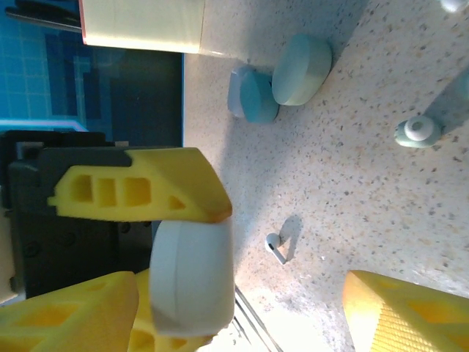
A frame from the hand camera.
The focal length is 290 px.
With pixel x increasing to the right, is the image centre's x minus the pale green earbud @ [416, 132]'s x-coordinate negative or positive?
negative

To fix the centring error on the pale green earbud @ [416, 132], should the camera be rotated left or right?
right

